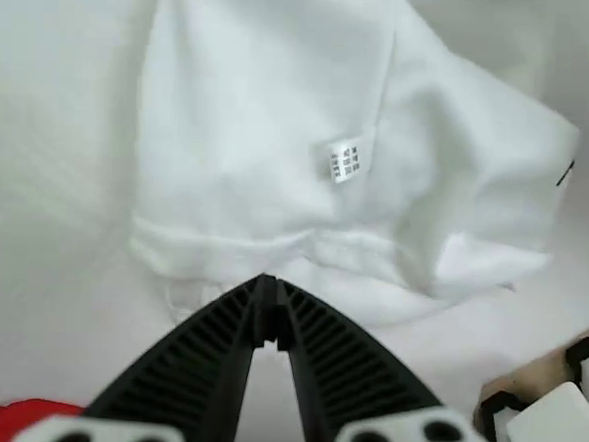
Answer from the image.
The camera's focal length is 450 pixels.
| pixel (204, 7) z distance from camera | 0.158 metres |
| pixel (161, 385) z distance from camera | 0.087 metres |
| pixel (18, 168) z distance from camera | 0.225 metres |
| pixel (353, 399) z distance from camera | 0.084 metres |
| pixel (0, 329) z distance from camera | 0.260 metres |
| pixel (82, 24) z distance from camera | 0.199 metres |
